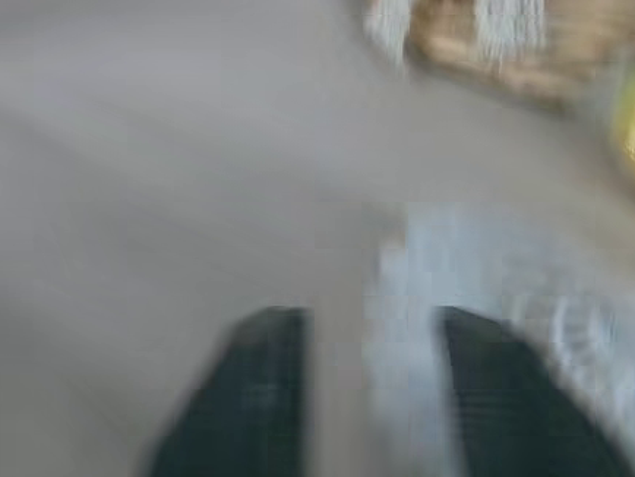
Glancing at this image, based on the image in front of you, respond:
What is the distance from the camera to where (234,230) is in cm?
17.2

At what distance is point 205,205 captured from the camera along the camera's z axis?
0.590 feet

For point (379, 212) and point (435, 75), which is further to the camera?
point (435, 75)

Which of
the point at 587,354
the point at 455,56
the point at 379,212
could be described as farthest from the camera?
the point at 455,56

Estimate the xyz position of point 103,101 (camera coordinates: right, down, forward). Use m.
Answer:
(-0.081, -0.052, 0.220)

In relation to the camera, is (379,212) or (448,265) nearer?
(448,265)

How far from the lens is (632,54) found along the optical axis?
231mm

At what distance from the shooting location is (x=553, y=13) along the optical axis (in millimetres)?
220

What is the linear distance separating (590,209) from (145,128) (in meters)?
0.159

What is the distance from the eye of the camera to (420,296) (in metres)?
0.130

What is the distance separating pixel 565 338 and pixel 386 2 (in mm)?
170

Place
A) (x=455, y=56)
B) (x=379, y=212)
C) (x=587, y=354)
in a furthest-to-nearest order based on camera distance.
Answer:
(x=455, y=56) → (x=379, y=212) → (x=587, y=354)

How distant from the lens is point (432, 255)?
13.8 cm

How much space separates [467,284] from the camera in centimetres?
13.1

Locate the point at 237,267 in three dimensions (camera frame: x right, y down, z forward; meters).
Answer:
(-0.022, 0.008, 0.160)

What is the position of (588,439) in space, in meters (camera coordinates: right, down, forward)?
(0.031, 0.023, 0.065)

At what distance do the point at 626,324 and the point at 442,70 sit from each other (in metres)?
0.157

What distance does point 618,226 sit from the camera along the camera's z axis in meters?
0.191

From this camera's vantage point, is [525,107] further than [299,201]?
Yes

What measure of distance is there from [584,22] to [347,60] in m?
0.099

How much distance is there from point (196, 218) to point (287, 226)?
0.028 meters

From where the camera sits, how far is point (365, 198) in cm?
19.0

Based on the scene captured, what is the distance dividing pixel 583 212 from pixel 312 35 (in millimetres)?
154
